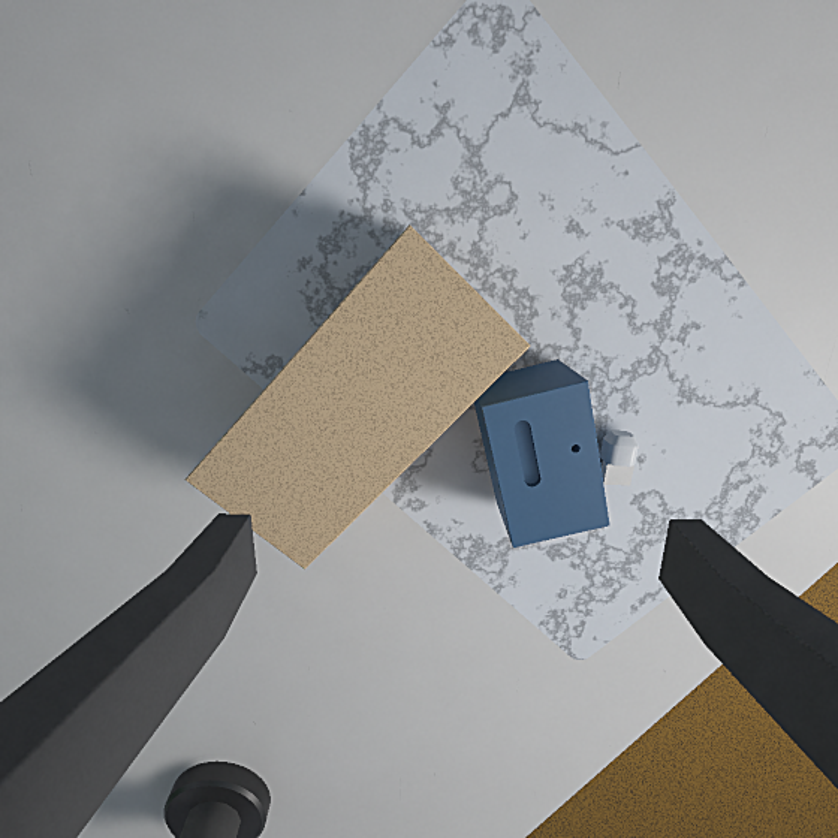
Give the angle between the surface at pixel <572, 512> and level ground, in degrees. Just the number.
0
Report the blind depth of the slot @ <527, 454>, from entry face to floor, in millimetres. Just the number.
4
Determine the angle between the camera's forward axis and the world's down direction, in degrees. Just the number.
18
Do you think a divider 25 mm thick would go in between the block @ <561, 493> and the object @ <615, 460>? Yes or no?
No.
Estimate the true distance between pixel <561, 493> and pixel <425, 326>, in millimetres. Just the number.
140
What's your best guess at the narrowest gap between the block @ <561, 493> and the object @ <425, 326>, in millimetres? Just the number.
14
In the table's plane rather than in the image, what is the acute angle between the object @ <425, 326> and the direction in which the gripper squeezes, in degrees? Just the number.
47
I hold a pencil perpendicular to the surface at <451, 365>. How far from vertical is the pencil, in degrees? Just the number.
0
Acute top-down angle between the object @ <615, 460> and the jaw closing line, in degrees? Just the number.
87
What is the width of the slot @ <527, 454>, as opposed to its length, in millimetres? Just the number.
10
